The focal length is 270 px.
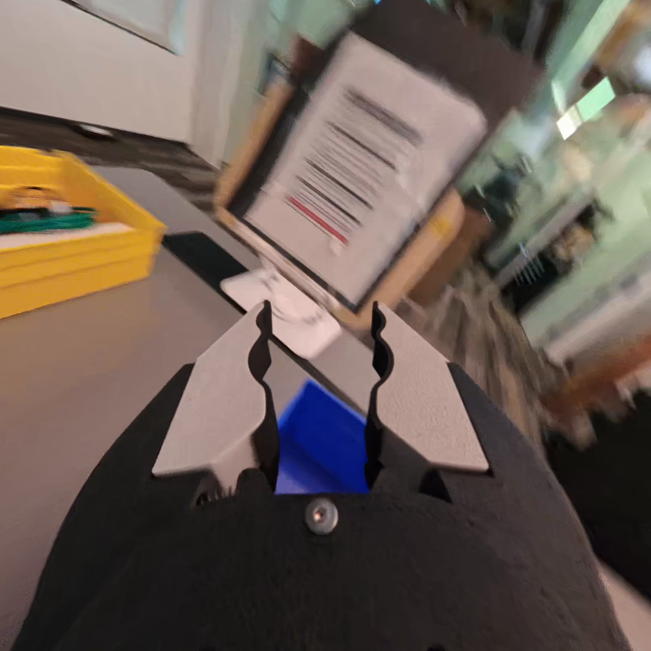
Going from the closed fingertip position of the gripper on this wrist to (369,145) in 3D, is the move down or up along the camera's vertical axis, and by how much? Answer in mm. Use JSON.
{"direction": "up", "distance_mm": 235}

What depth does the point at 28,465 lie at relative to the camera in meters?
0.244

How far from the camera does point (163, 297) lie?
44.7cm

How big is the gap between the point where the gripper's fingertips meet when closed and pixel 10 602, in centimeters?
30.6

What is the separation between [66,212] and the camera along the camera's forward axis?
38.3 centimetres

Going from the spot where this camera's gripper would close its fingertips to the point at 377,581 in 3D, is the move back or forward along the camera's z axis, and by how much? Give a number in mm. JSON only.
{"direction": "back", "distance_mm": 111}

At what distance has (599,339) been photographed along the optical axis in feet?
11.765

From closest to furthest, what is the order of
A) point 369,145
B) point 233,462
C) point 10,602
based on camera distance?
1. point 233,462
2. point 10,602
3. point 369,145

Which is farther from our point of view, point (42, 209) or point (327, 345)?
point (327, 345)

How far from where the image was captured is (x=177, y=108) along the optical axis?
109.30 inches

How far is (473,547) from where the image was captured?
46 mm

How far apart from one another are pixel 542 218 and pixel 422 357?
5.462 m

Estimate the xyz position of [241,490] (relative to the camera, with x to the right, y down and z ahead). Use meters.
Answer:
(-0.018, 0.034, 0.057)

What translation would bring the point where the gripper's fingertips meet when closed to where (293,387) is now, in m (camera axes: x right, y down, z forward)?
(-0.050, 0.113, 0.290)

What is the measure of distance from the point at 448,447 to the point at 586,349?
16.590 ft

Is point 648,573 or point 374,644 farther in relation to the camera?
point 648,573

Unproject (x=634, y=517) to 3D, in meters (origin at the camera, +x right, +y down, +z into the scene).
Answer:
(0.677, 0.420, 0.598)

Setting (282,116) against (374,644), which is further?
(282,116)

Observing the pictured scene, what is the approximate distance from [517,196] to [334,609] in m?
5.921

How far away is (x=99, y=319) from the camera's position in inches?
14.63

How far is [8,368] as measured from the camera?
0.287 m

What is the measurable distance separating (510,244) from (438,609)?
5.734 metres

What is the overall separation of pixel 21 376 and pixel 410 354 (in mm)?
401

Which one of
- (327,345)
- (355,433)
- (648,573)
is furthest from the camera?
(648,573)

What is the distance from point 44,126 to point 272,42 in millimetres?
2416

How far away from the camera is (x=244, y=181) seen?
0.439m

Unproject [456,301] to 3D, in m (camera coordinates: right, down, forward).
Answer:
(1.697, -0.315, 3.545)
